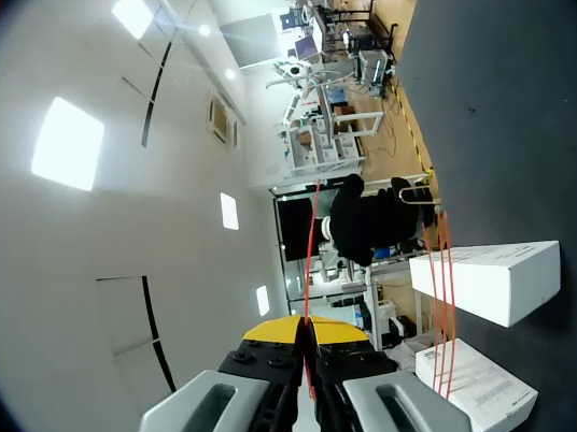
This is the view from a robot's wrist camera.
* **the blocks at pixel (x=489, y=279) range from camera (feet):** 0.5
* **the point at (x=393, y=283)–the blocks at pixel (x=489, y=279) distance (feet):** 12.6
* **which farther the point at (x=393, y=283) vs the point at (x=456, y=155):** point at (x=393, y=283)
